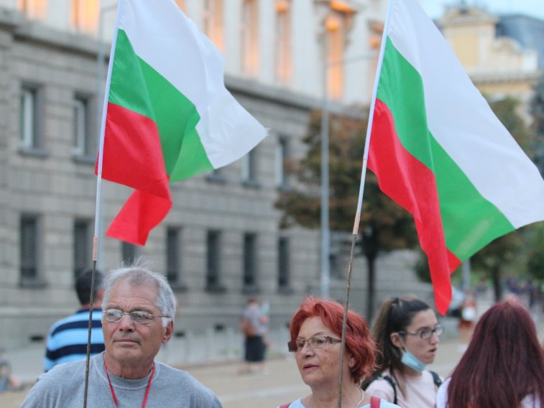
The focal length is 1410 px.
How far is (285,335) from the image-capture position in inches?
1676

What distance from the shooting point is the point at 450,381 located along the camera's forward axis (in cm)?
622

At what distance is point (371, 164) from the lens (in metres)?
6.35

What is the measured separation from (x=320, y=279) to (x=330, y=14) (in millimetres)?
9811

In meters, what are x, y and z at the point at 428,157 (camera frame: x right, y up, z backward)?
(0.73, 0.21, -6.56)

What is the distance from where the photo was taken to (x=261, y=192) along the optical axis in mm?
48348

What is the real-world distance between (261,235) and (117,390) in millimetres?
42923

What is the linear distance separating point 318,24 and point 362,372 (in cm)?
4696

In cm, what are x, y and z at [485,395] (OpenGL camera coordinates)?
(91, -82, -604)

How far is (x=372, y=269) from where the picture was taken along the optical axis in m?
46.2

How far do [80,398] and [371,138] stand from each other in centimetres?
181

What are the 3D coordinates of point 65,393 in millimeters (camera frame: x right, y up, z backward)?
(-783, -717, -5349)

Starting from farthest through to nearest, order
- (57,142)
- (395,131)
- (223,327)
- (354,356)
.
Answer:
(223,327) → (57,142) → (395,131) → (354,356)

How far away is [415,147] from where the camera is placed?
6542 mm

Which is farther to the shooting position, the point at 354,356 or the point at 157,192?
the point at 157,192

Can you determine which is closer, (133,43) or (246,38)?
(133,43)

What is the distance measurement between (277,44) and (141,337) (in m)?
44.8

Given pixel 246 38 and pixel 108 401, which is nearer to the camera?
pixel 108 401

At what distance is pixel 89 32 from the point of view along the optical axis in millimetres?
39123

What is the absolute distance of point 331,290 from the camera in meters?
51.7

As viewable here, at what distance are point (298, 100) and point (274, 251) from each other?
5372mm

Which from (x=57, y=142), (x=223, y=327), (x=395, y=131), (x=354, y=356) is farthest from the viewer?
(x=223, y=327)

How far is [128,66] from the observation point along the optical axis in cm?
670
